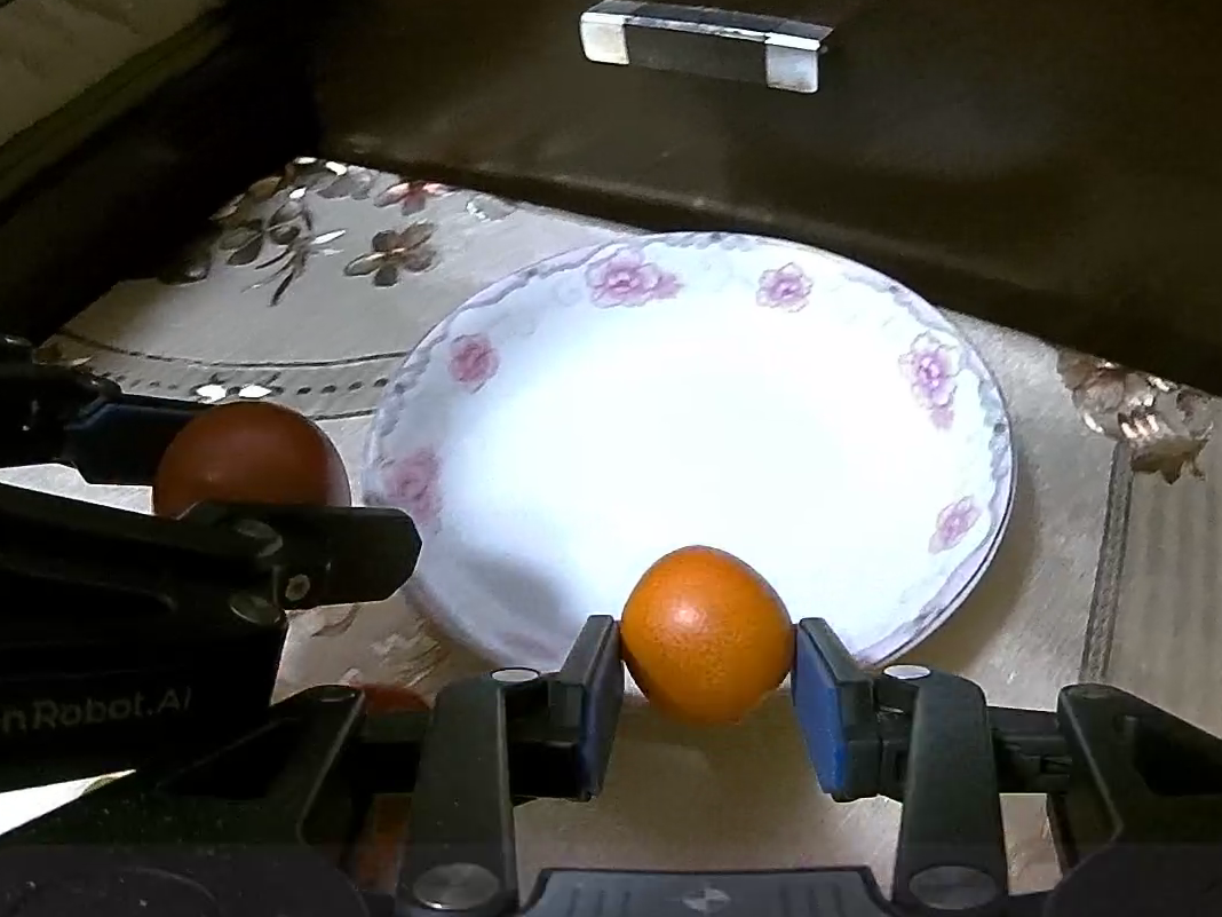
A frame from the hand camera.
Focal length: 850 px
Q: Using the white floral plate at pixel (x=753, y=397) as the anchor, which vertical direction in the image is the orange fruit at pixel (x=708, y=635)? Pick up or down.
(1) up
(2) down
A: (2)
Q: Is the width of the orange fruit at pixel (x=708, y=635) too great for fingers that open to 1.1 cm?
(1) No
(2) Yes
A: (2)
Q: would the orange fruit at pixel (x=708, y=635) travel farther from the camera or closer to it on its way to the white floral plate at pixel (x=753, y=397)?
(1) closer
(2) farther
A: (2)
